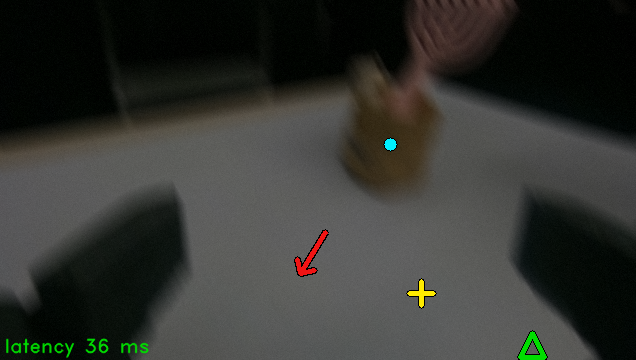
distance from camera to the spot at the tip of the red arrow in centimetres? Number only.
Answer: 22.2
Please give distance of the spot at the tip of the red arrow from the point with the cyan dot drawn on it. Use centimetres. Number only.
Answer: 13.1
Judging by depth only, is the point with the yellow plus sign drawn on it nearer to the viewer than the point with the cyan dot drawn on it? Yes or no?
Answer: yes
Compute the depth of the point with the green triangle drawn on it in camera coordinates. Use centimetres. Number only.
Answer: 19.4
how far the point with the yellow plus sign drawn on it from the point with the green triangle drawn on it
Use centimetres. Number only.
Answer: 6.6
